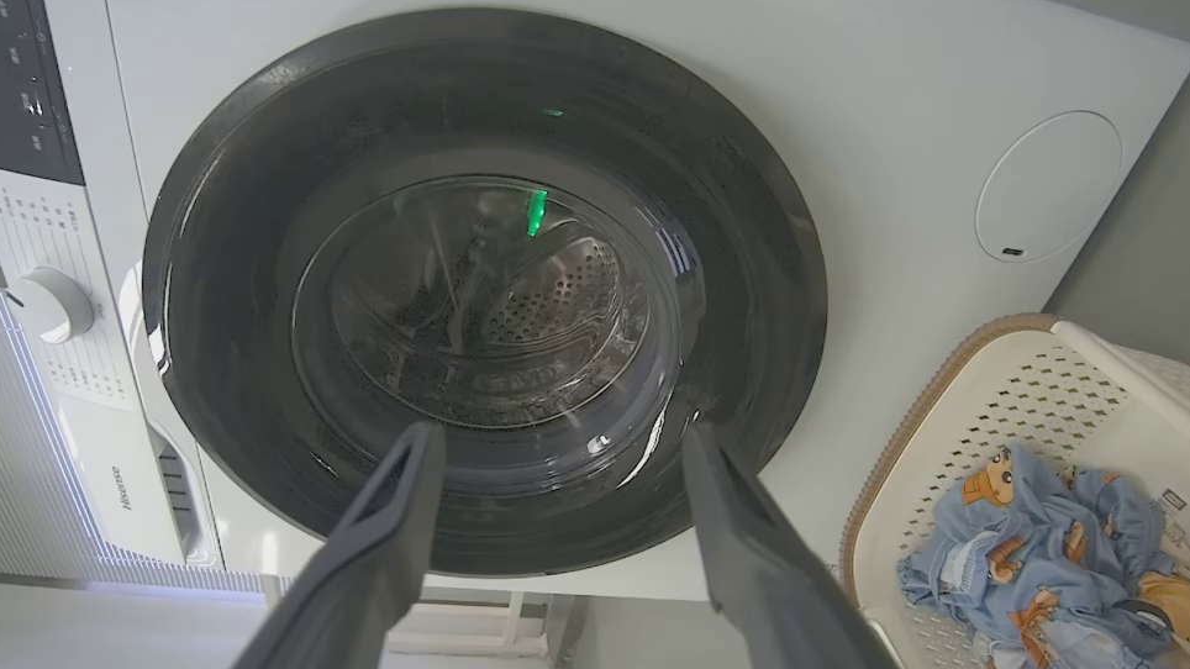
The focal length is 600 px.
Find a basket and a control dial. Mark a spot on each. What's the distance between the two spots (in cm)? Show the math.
Basket: pixel (1037, 384), depth ~ 40.1 cm
Control dial: pixel (49, 301), depth ~ 40.1 cm
Gap in the image plane ~ 67.5 cm
Depth gap = 40.1 - 40.1 = 0.0 cm
Distance = sqrt(gap in the image plane**2 + depth gap**2) = sqrt(67.5**2 + 0.0**2) = 67.5 cm
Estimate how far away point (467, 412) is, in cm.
51.9
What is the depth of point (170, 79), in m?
0.339
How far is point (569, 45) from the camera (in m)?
0.291
